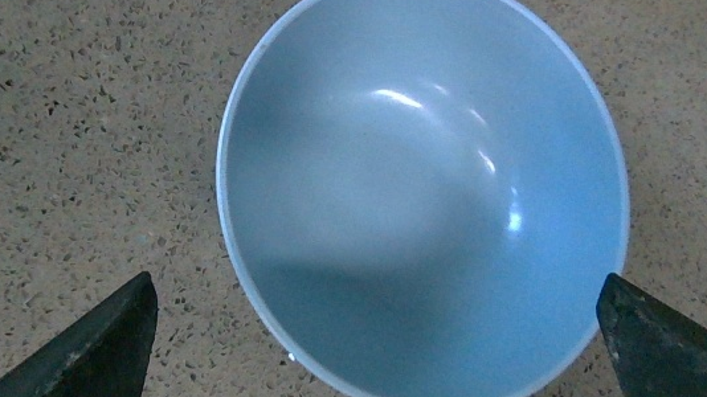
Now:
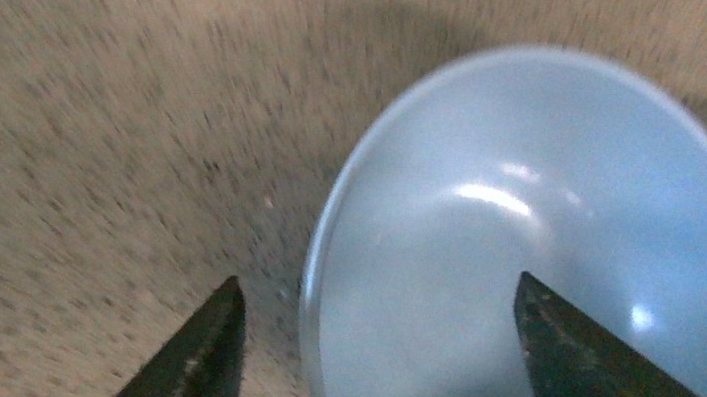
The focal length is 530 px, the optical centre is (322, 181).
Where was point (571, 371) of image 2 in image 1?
on the gripper
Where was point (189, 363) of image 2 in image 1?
on the gripper
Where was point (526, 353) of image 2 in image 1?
on the gripper
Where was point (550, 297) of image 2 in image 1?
on the gripper
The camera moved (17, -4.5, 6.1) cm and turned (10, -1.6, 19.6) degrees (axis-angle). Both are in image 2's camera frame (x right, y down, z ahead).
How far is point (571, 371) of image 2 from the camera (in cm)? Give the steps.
Same point in image 1: it moves with the camera, so can't triangulate
Depth by eye ≈ 7.9 cm
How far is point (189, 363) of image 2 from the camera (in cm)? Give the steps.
Same point in image 1: it moves with the camera, so can't triangulate
Depth by eye ≈ 7.5 cm
